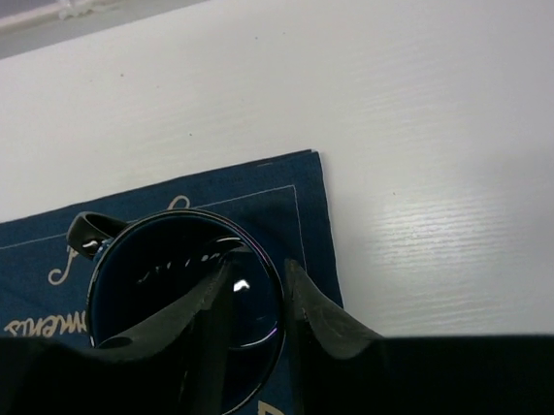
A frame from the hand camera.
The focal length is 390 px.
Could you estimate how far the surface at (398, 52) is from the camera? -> Around 0.230 m.
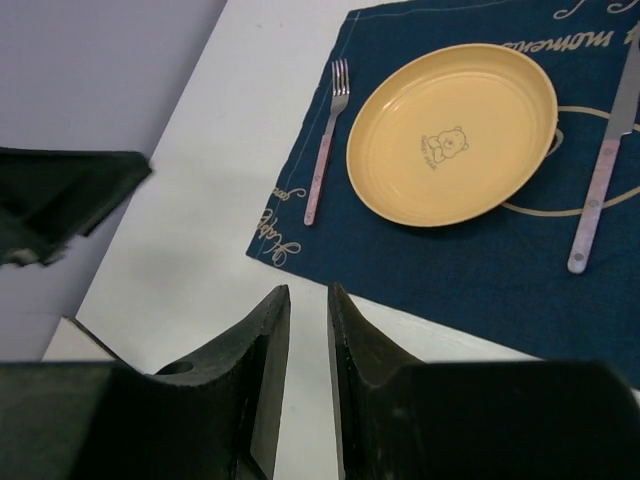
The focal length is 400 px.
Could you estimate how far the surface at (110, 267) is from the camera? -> Around 0.650 m.
